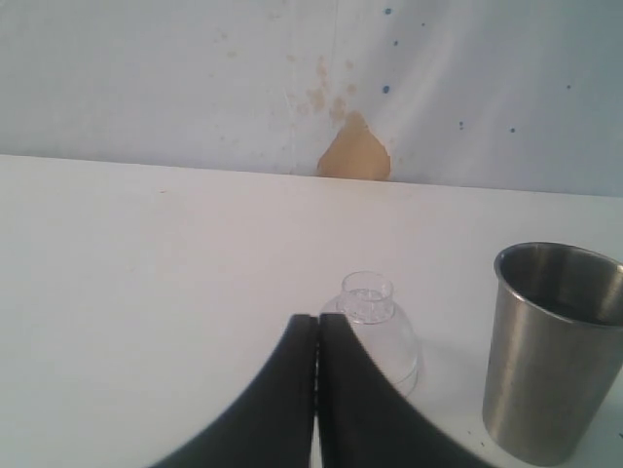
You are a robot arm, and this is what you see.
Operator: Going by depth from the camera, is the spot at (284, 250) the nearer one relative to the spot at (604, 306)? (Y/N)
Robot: N.
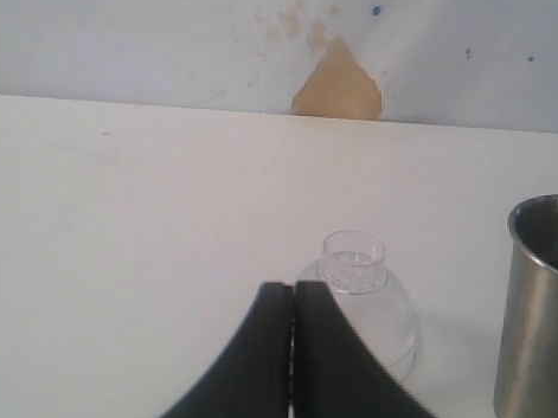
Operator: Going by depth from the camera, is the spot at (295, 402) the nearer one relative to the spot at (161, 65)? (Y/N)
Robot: Y.
